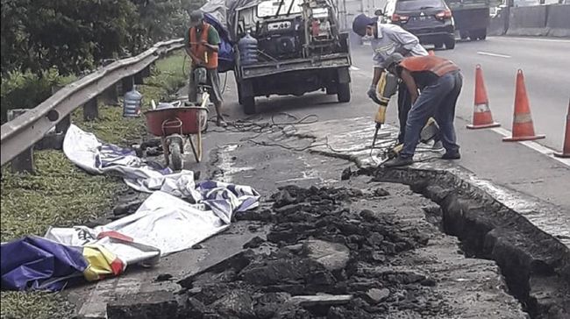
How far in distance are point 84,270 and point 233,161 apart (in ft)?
17.1

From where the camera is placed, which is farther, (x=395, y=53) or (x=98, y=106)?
(x=98, y=106)

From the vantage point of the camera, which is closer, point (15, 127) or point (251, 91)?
point (15, 127)

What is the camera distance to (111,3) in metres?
12.4

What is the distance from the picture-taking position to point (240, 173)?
9875 mm

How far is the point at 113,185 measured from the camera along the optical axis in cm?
879

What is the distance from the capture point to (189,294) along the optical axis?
209 inches

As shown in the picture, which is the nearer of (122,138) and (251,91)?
(122,138)

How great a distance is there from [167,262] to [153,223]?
688 mm

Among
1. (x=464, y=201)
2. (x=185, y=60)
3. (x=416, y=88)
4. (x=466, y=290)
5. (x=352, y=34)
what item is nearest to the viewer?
(x=466, y=290)

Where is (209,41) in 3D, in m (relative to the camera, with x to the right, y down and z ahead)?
(-1.15, -1.79, 14.12)

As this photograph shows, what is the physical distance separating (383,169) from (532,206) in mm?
2412

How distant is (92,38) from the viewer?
41.4 feet

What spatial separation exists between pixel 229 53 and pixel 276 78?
3.60 feet

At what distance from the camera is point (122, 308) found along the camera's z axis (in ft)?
16.4

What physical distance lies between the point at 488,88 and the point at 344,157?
7.29 metres

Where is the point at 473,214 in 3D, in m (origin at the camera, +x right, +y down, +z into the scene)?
(1.47, 0.43, 7.27)

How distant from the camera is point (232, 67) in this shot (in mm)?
17016

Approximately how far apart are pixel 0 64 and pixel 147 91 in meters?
15.3

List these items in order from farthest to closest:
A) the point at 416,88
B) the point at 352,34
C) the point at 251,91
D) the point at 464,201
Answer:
the point at 352,34 → the point at 251,91 → the point at 416,88 → the point at 464,201

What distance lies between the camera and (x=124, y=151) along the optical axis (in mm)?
10422

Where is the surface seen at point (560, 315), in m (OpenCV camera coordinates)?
(1.55, 0.87, 5.23)

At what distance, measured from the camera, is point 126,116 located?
14.4 metres
